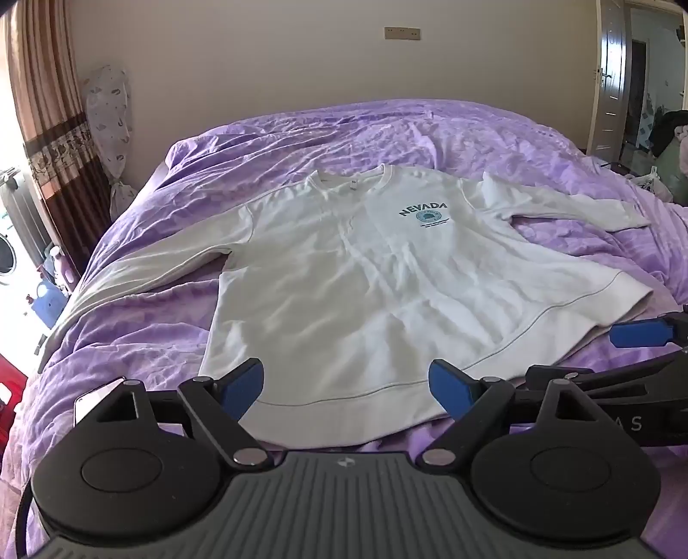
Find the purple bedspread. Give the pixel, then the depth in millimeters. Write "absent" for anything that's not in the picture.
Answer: (x=387, y=133), 969 mm
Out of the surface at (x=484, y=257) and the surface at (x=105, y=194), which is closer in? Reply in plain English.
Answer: The surface at (x=484, y=257) is closer to the camera.
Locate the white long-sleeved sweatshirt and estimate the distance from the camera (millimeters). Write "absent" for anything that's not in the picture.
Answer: (x=344, y=275), 456 mm
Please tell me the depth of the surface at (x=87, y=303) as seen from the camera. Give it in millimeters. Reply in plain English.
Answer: I'd say 365 mm.
